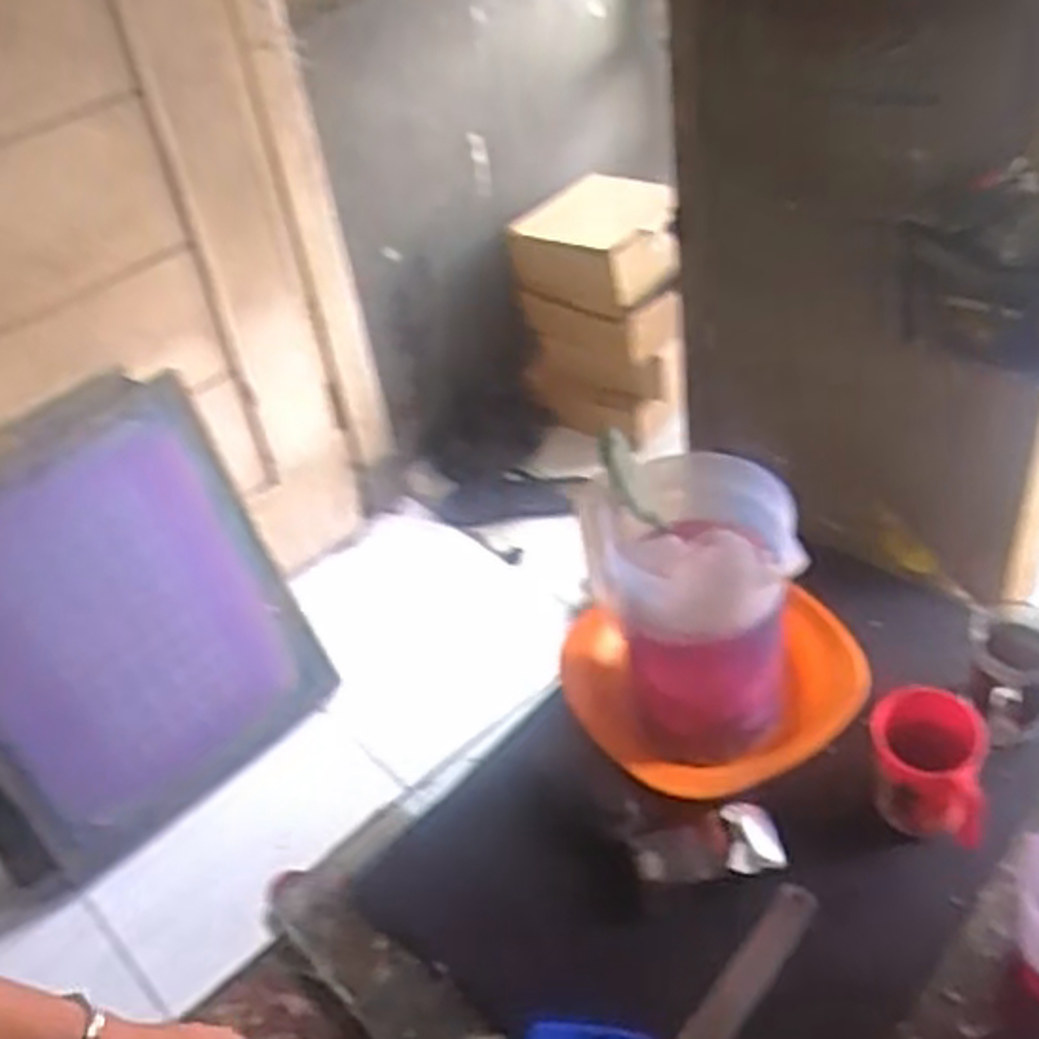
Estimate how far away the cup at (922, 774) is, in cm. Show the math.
Edges: (927, 685), (927, 837)
True size: about 10.9 cm
Size in the image = 837 - 685 = 152 px
Focal length: about 1160 px
Distance from the camera = focal length * true size / size in the image = 1160 * 10.9 / 152 = 83.2 cm
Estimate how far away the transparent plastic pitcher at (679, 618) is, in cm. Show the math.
Edges: (694, 452), (694, 763)
True size: about 23.1 cm
Size in the image = 763 - 452 = 311 px
Distance from the camera = focal length * true size / size in the image = 1160 * 23.1 / 311 = 86.2 cm
